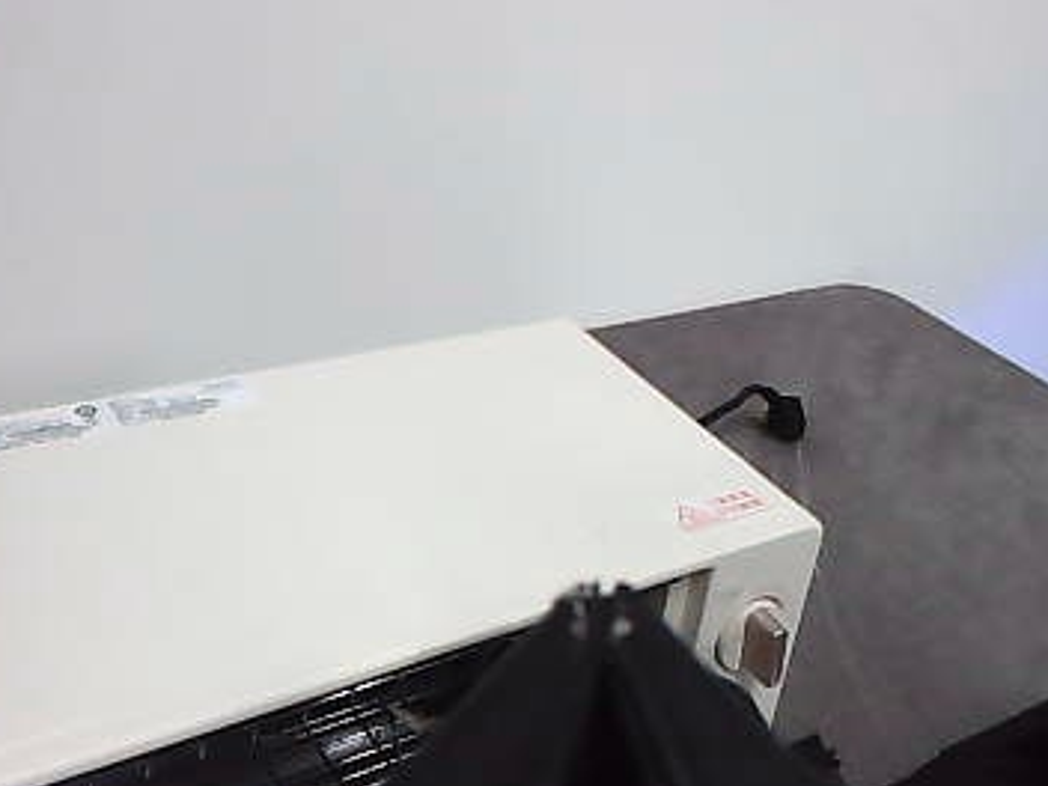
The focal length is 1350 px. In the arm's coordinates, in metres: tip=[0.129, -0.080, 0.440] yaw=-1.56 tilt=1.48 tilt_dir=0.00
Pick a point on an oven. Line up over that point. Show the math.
Oven: pixel (284, 507)
Where the gripper would land: below the picture
Error right in the picture ~ -0.094 m
Error up in the picture ~ 0.348 m
Picture right, in the arm's axes = (cos(yaw), sin(yaw)) = (cos(-1.56), sin(-1.56)) = (0.011, -1.000)
Picture up, in the arm's axes = (-sin(yaw), cos(yaw)) = (1.000, 0.011)
Move = error right * picture right + error up * picture up = -0.094 * (0.011, -1.000) + 0.348 * (1.000, 0.011) = (0.347, 0.098) m
Goal = tip + move = (0.129, -0.080) + (0.347, 0.098) = (0.476, 0.018) m
Length of the move = sqrt(0.347**2 + 0.098**2) = 0.361 m
Lined up before the move (within 0.02 m)? 0.361 >= 0.02, so no
